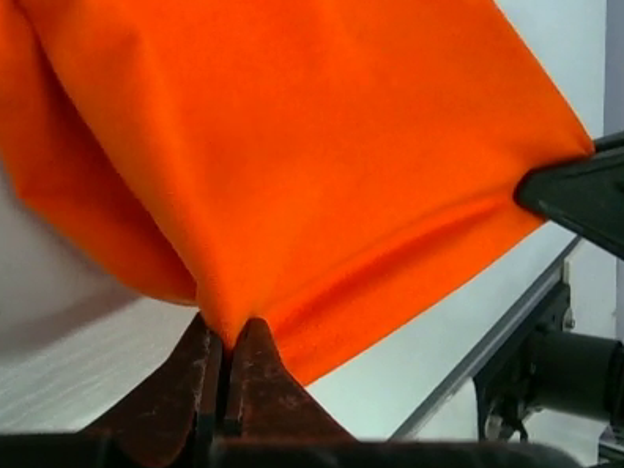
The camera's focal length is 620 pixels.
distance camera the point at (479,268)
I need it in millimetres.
231
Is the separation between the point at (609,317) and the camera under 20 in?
nope
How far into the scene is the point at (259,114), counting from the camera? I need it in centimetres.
18.4
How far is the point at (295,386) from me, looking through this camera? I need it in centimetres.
9.6
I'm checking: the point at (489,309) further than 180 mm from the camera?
yep
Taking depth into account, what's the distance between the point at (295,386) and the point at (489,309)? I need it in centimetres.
36.0
